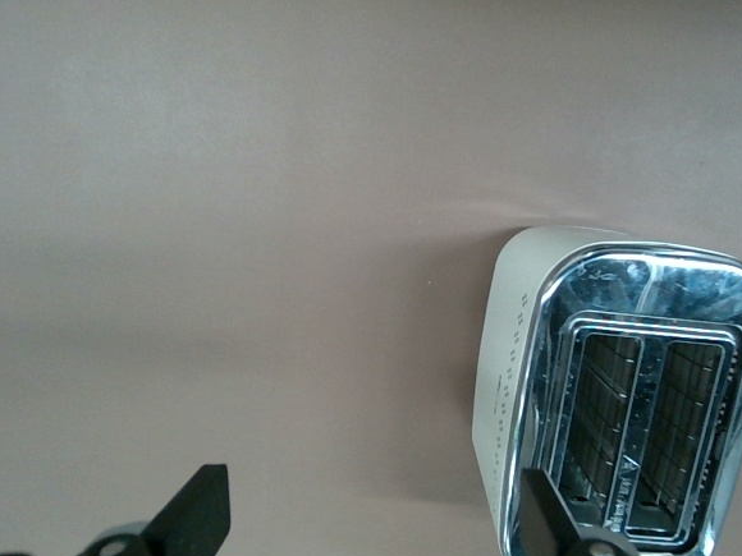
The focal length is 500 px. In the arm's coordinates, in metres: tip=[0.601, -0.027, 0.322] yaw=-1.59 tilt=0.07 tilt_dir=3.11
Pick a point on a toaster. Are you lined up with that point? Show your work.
Toaster: pixel (624, 387)
Where the gripper would land: (397, 299)
Offset right in the image ≈ 0.151 m
Offset up in the image ≈ -0.027 m
Image right, in the arm's axes = (cos(yaw), sin(yaw)) = (cos(-1.59), sin(-1.59)) = (-0.019, -1.000)
Image up, in the arm's axes = (-sin(yaw), cos(yaw)) = (1.000, -0.019)
Move = offset right × image right + offset up × image up = 0.151 × (-0.019, -1.000) + (-0.027) × (1.000, -0.019) = (-0.030, -0.150) m
Target = tip + move = (0.601, -0.027) + (-0.030, -0.150) = (0.571, -0.177) m
Distance to move = √((-0.030)² + (-0.150)²) = 0.153 m
Lined up (within 0.02 m)? 0.153 ≥ 0.02, so no
